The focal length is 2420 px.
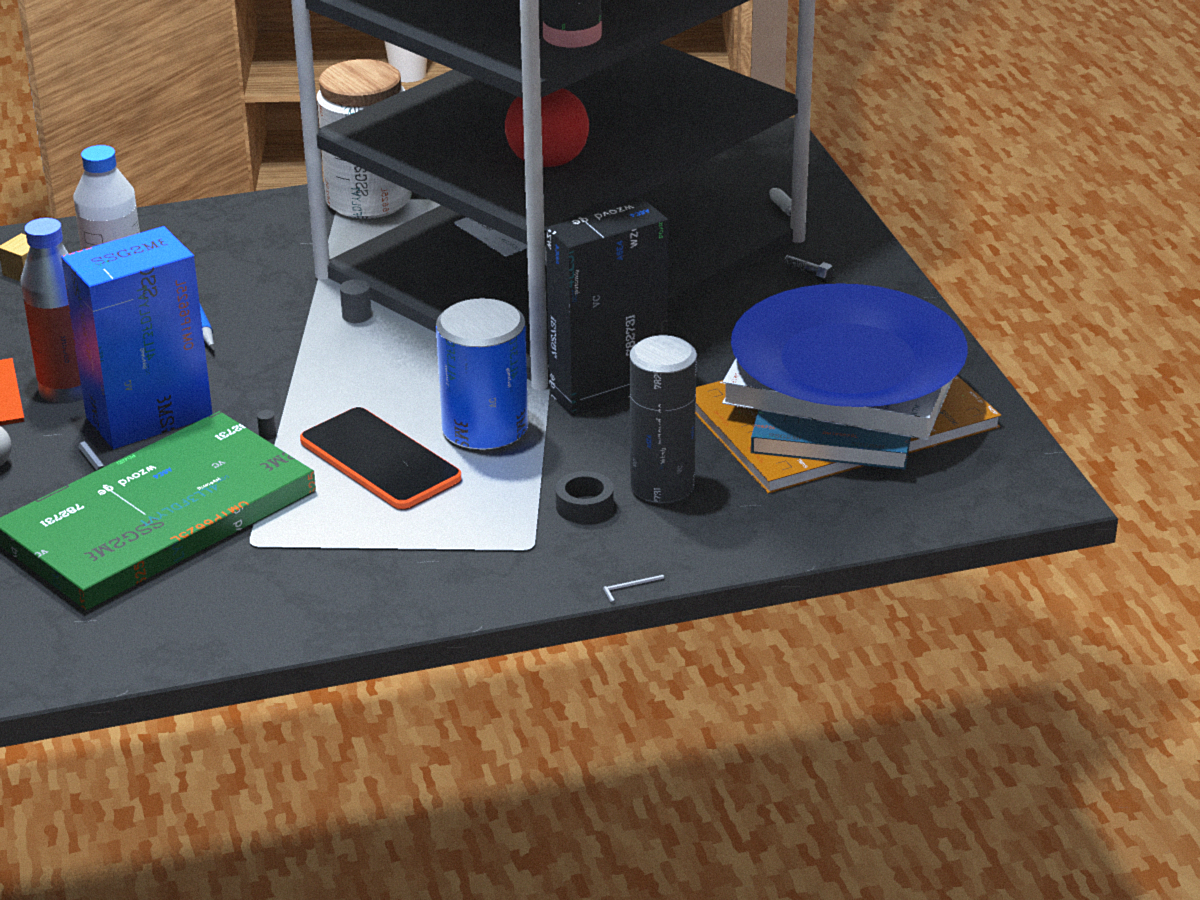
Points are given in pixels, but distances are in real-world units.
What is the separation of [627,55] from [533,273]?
200 millimetres

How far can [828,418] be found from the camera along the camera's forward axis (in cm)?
202.6

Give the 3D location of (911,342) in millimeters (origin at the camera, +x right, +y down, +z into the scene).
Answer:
(268, -92, 2079)

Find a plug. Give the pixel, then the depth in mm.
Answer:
(781, 200), 2389 mm

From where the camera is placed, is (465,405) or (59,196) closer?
(465,405)

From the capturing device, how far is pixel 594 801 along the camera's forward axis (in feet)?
9.553

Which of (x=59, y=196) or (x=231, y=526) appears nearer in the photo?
(x=231, y=526)

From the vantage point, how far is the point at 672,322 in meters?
2.220

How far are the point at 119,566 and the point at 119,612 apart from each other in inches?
1.44

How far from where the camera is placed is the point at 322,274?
228.4 cm

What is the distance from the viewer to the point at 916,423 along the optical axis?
6.559ft

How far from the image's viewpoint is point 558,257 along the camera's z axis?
2.020 meters

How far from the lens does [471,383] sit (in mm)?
2003

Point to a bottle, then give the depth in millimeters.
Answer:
(49, 313), 2065 millimeters

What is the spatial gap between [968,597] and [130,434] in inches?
58.84

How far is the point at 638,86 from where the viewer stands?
2.282 meters

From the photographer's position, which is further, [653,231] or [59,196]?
[59,196]

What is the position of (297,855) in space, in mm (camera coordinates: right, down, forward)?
(-355, 476, 2840)

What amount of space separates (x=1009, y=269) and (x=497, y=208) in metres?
2.030
